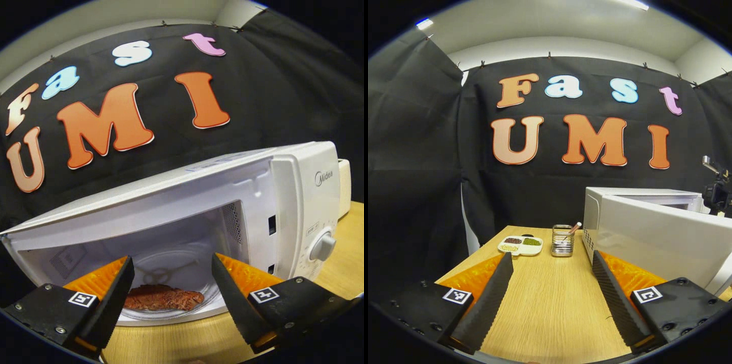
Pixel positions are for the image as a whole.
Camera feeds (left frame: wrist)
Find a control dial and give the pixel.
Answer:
(321,247)

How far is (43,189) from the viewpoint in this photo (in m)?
0.514

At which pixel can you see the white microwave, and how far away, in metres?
(300, 203), 0.101 metres

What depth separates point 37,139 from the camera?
1.601 ft

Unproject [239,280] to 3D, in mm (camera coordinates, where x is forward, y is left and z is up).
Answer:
(92, -43, -80)

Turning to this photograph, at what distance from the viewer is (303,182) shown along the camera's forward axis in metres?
0.099

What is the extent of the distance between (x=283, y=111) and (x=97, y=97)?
83.0cm

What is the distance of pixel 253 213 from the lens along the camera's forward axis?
0.126m

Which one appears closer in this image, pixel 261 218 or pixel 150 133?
pixel 261 218

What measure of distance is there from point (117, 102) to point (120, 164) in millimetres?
280

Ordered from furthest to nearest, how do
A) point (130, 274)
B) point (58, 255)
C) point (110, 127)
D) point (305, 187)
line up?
point (110, 127) > point (58, 255) > point (130, 274) > point (305, 187)

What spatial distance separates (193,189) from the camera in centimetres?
11.4

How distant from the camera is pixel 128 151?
54.3 cm

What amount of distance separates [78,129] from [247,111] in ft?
2.260

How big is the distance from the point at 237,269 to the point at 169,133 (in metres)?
0.529

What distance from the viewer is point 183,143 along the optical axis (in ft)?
1.841

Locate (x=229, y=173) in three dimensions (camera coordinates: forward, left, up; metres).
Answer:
(0.117, -0.035, 0.008)

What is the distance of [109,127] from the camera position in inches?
20.70

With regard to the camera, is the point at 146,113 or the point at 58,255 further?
the point at 146,113
